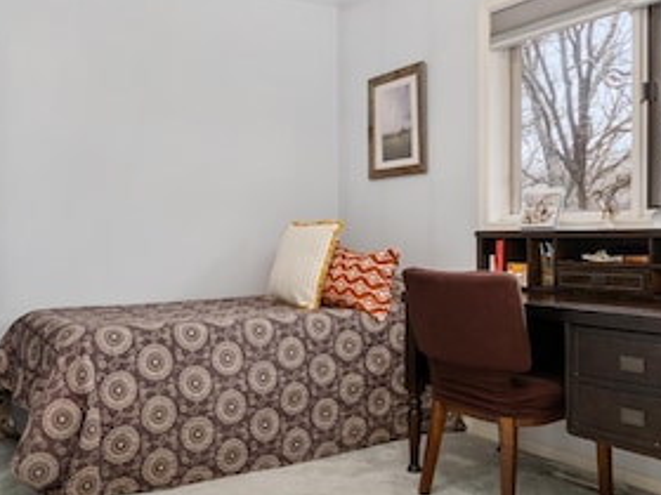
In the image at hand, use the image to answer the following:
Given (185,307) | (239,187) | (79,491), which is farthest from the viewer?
(239,187)

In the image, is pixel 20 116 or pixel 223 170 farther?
pixel 223 170

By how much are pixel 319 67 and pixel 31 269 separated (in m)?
2.12

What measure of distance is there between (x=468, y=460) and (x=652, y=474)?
0.71m

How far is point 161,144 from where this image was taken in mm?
3893

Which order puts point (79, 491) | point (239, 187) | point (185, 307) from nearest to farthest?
1. point (79, 491)
2. point (185, 307)
3. point (239, 187)

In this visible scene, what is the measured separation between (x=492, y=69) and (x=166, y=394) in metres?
2.11

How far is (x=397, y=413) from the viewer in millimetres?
3376

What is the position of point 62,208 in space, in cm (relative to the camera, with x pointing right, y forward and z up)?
(-136, 358, 20)

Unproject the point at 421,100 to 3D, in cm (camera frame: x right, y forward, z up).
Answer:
(48, 384, 79)

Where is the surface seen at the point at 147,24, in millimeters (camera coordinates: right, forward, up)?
(-1003, 3822, 1220)

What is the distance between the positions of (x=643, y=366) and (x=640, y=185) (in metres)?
1.05

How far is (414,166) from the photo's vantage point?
12.8 ft

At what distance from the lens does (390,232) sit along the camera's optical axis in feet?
13.5

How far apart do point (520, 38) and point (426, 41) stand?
2.16 ft

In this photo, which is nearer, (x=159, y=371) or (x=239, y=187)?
(x=159, y=371)

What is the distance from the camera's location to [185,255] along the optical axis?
401cm

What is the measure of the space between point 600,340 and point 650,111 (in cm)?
115

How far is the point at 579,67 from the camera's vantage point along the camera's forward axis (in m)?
3.25

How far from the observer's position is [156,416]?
2.71 metres

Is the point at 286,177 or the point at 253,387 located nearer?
the point at 253,387

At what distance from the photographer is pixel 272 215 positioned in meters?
4.32

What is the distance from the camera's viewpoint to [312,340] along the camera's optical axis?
3.12 m
